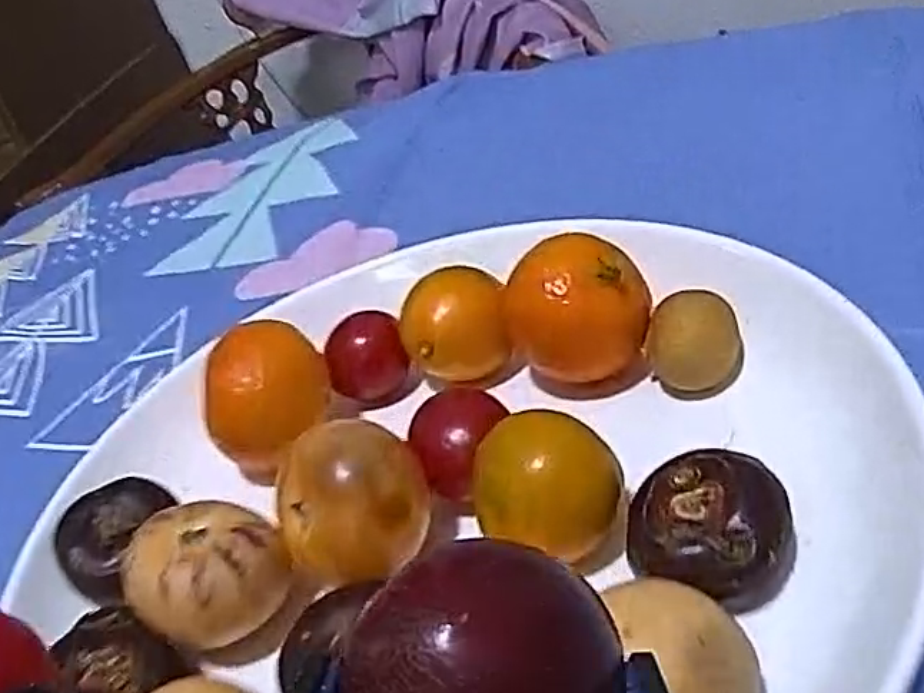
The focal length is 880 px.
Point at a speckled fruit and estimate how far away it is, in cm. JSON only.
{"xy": [481, 665], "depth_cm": 10.4}
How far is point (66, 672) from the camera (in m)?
0.204
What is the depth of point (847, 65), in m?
0.378
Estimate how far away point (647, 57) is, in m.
0.430
